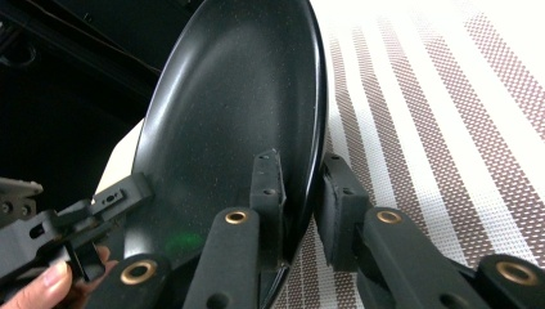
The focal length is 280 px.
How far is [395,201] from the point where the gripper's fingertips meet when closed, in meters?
0.078

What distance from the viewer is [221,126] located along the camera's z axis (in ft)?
0.640

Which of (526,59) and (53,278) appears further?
(53,278)

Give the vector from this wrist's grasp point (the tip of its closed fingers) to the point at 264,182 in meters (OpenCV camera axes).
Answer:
(-0.011, 0.001, -0.032)

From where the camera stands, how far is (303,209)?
8.6cm

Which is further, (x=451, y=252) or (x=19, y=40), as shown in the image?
(x=19, y=40)

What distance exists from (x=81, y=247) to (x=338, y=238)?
223 millimetres

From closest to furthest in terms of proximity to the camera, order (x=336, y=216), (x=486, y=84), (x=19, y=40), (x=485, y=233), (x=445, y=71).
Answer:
(x=336, y=216), (x=485, y=233), (x=486, y=84), (x=445, y=71), (x=19, y=40)

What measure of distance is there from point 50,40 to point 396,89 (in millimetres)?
1818

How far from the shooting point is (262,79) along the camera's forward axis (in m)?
0.168

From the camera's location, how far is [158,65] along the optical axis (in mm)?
1813

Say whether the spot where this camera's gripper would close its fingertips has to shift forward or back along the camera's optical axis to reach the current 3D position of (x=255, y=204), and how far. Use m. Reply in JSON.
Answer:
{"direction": "back", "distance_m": 0.038}

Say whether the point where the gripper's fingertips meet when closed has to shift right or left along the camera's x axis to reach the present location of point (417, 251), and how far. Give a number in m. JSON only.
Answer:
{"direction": "right", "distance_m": 0.021}

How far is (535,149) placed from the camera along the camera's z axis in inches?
4.84

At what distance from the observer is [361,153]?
186 mm

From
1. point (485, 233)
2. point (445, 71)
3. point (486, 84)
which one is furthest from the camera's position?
point (445, 71)

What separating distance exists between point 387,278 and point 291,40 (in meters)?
0.112

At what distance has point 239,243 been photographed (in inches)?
2.40

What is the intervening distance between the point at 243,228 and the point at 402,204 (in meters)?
0.118

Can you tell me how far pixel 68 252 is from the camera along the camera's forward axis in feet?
0.666

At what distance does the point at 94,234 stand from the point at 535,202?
279 millimetres

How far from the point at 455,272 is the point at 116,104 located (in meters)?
1.951

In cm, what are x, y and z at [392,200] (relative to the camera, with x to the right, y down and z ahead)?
(6.9, 2.6, 15.8)

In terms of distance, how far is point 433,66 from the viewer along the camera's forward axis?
176mm

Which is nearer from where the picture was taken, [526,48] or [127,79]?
[526,48]

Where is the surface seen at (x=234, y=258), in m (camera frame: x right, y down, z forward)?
(-0.008, 0.021, 0.057)

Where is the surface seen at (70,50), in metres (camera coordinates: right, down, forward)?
(-1.078, -0.551, 1.479)
